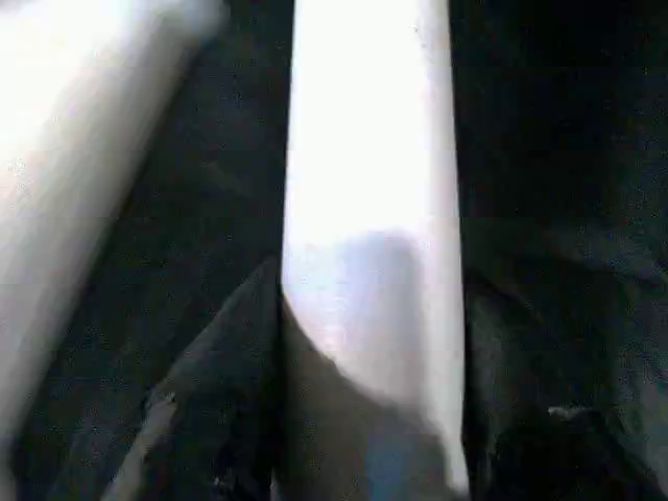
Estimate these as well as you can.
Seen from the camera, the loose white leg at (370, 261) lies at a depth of 8 cm.
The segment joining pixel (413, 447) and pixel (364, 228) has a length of 4 cm.
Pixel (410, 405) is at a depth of 8 cm.
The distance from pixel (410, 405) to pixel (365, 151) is 5 cm.
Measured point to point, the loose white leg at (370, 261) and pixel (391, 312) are 1 cm apart.
